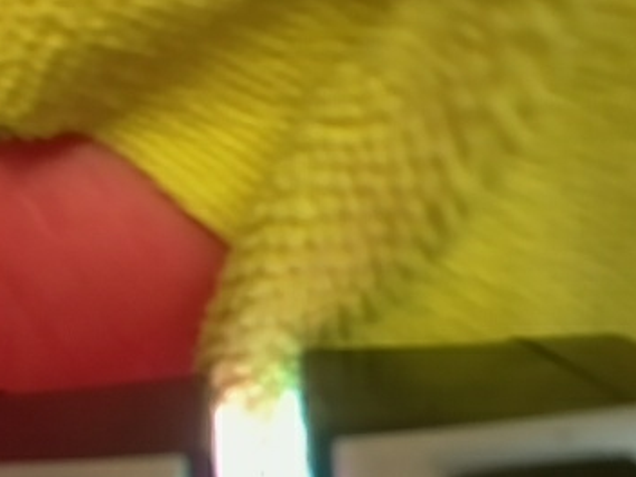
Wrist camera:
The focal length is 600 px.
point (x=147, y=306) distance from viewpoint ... 7.4 centimetres
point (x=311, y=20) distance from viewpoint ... 7.5 centimetres
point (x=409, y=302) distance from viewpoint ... 7.7 centimetres
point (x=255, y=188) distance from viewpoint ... 7.7 centimetres
